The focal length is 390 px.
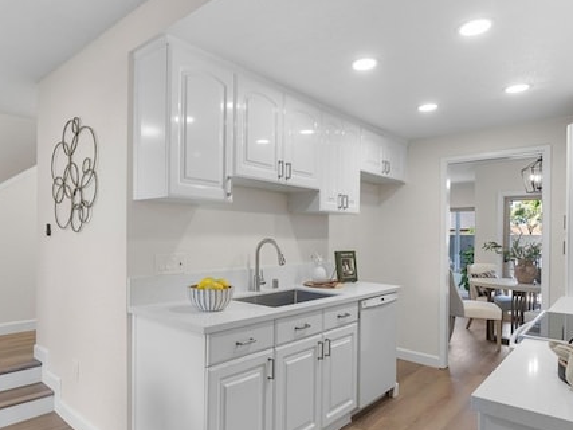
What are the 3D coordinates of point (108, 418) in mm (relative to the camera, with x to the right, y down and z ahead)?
(-1061, 1209, 2147)

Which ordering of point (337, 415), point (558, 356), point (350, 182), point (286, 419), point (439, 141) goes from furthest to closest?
point (439, 141) → point (350, 182) → point (337, 415) → point (286, 419) → point (558, 356)

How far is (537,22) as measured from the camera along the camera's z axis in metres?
2.03

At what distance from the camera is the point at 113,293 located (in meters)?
2.13

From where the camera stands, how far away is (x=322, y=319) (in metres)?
2.41

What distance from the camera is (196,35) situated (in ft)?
6.59

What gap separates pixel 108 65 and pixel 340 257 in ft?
7.65

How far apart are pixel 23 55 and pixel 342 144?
95.6 inches

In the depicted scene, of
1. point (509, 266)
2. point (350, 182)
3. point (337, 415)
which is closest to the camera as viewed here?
point (337, 415)

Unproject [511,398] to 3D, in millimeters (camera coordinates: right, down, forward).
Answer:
(594, 491, 1083)

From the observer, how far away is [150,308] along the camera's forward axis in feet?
6.63

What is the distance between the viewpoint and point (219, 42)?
208cm

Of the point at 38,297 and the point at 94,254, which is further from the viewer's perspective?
the point at 38,297

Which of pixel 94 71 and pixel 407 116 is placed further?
pixel 407 116

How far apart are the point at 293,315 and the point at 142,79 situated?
1.53 m

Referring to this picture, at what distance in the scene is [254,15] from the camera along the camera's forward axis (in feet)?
6.11

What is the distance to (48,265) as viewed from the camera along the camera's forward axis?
279cm

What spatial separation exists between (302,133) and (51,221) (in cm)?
198

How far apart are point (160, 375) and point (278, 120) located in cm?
172

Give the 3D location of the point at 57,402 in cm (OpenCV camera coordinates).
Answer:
(-166, 135, 258)

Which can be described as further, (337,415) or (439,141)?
(439,141)

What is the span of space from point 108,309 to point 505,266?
7.03 metres

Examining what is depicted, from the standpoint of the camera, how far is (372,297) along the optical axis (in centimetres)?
294
